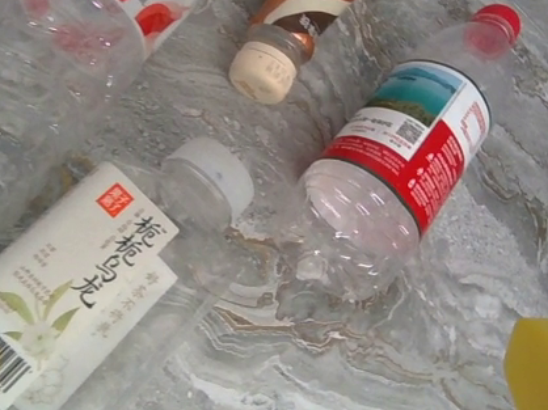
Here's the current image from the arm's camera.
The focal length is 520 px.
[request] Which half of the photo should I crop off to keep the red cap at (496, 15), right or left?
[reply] Left
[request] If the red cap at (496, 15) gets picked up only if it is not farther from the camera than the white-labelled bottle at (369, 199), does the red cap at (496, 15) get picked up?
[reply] No
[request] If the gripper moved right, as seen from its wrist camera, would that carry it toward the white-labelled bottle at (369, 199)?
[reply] Yes
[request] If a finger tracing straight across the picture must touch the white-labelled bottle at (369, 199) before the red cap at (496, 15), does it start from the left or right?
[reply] Left
